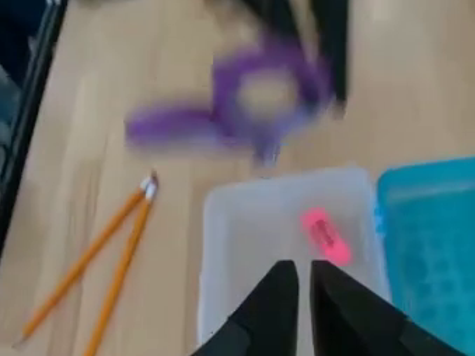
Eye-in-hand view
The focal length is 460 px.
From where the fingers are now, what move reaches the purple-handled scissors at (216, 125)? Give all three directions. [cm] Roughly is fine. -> left by 2 centimetres / up by 3 centimetres / forward by 6 centimetres
